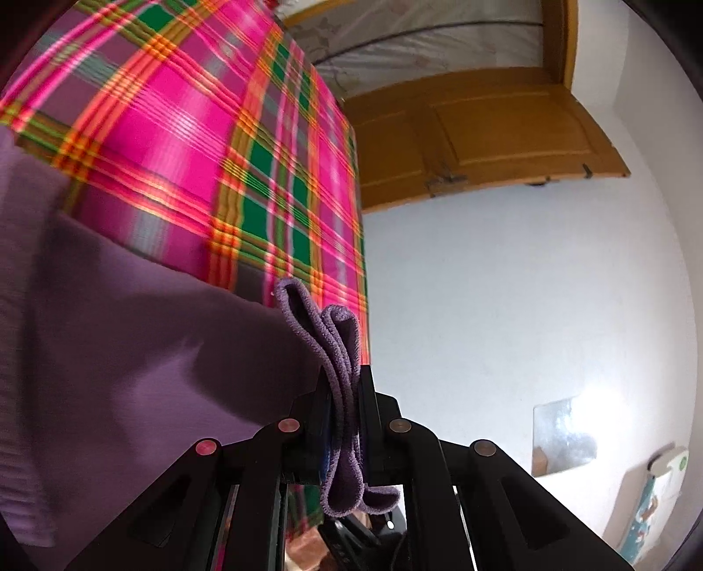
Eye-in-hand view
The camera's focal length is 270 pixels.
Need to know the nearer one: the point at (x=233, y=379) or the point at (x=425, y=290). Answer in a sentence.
For the point at (x=233, y=379) versus the point at (x=425, y=290), closer to the camera is the point at (x=233, y=379).
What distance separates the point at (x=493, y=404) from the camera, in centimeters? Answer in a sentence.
The point at (x=493, y=404) sits 109.1 centimeters from the camera.
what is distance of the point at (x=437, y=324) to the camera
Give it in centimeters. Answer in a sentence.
From where the picture was taken, the point at (x=437, y=324) is about 125.4 centimeters away.
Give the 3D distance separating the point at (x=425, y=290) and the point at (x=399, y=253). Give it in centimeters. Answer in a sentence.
The point at (x=425, y=290) and the point at (x=399, y=253) sit about 23.6 centimeters from each other.
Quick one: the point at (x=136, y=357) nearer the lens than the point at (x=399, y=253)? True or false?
true
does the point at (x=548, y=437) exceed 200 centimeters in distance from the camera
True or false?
false
